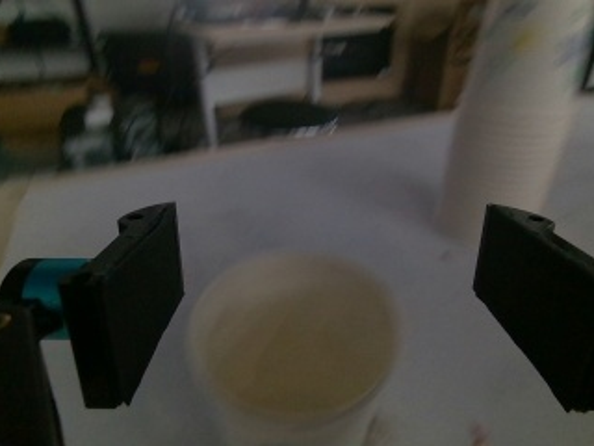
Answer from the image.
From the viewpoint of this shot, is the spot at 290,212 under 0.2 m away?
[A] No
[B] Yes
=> A
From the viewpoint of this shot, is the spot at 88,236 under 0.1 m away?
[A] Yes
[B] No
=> B
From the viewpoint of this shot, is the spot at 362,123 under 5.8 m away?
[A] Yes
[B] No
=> A
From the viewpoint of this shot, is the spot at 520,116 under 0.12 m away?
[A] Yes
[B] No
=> B
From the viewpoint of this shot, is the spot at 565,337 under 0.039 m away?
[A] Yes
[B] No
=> B
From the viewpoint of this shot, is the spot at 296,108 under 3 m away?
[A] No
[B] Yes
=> B
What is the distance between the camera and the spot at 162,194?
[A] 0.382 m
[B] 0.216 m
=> A
